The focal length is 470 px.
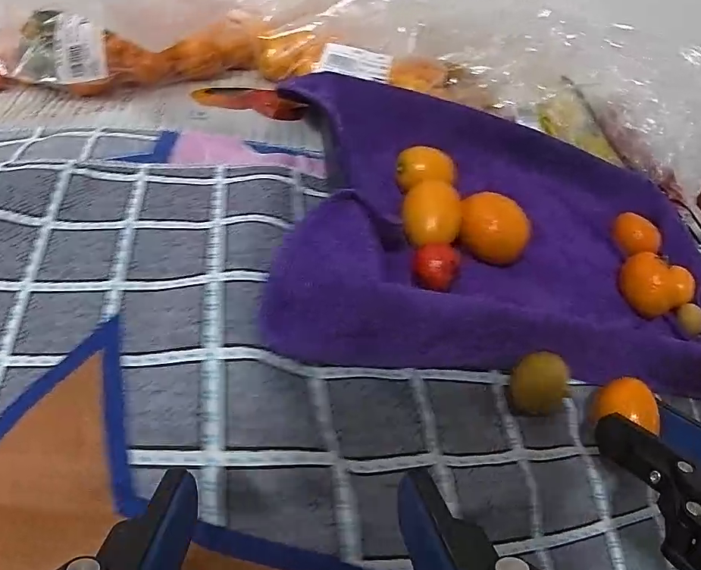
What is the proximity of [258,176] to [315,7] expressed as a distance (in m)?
0.197

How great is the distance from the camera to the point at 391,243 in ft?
0.735

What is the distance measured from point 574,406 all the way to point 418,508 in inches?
5.74

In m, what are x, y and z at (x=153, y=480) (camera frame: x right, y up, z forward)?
(-0.061, -0.060, 0.126)

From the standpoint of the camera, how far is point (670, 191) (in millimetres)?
418

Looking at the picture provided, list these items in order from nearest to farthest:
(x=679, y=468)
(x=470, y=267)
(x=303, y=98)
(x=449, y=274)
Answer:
(x=679, y=468) < (x=449, y=274) < (x=470, y=267) < (x=303, y=98)

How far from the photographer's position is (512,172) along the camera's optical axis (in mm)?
345

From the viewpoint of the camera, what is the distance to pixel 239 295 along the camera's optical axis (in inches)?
7.11

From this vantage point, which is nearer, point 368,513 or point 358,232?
point 368,513

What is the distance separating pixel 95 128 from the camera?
0.805 ft

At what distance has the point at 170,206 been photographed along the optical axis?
21.7 cm

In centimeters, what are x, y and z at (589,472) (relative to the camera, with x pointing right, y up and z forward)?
(11.3, -8.0, 18.2)

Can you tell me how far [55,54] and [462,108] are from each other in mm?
288

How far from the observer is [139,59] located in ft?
0.958

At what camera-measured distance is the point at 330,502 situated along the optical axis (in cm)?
13.8

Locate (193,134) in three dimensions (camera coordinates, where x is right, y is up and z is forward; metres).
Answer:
(-0.093, 0.095, 0.265)

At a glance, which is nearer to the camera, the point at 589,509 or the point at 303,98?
the point at 589,509

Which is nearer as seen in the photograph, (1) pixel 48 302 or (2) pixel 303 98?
(1) pixel 48 302

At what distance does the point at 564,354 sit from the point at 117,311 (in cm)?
19.6

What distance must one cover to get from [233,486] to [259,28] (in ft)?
1.198

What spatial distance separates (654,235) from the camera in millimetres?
307

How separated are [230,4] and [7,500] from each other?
0.415m

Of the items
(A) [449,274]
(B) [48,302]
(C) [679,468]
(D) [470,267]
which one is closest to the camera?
(C) [679,468]
